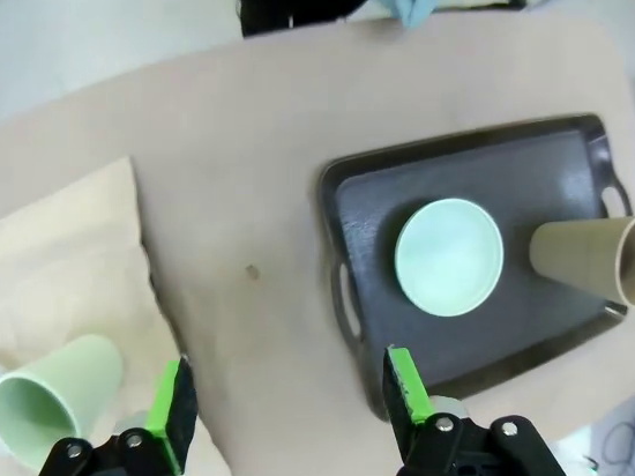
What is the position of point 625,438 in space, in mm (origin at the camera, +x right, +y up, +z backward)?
(1608, -1033, -1584)

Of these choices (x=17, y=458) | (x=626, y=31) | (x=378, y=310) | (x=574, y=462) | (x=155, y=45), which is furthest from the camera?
(x=626, y=31)

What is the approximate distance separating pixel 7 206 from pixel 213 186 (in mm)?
250

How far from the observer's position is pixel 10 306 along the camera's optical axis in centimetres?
38.3

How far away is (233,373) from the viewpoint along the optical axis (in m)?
0.428

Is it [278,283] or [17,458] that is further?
[278,283]

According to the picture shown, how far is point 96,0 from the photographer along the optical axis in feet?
3.771

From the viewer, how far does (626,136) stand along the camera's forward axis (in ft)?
1.585

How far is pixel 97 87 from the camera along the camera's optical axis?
0.397 metres

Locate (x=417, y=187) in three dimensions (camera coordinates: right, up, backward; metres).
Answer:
(0.107, 0.054, -0.440)

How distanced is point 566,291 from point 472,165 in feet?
0.688

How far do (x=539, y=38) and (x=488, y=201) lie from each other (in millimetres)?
244

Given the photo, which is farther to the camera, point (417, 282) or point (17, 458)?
point (417, 282)

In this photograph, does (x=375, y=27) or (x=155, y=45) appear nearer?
(x=375, y=27)

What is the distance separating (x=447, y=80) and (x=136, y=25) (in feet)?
3.821

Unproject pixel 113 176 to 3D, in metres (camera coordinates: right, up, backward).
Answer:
(-0.213, 0.066, -0.401)

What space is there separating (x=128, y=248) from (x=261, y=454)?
27.2 cm

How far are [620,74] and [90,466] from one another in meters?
0.714

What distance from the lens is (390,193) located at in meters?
0.437

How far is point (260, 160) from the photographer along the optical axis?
42.3cm

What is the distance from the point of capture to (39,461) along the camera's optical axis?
0.820 feet

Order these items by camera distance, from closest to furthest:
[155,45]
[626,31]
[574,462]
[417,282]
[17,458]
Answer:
[17,458]
[417,282]
[574,462]
[155,45]
[626,31]

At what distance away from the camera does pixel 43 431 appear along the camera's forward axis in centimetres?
28.2
